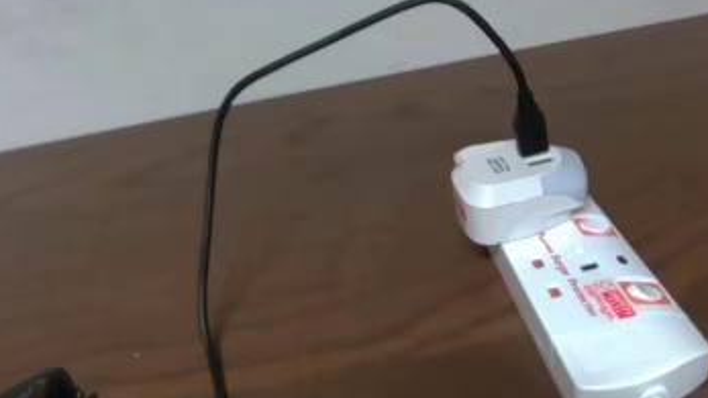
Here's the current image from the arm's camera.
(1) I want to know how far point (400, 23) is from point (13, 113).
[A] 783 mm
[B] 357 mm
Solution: B
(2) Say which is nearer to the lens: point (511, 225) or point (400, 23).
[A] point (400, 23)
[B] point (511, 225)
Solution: B
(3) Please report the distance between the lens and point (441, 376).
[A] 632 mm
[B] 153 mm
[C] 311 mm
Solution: C
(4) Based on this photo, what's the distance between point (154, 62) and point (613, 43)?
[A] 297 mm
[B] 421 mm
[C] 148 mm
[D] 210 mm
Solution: B
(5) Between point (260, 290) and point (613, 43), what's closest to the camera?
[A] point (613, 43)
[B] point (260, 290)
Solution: B
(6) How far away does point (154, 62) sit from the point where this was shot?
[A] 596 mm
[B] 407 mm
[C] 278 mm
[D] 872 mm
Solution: A
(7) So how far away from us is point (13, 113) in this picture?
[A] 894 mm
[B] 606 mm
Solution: B
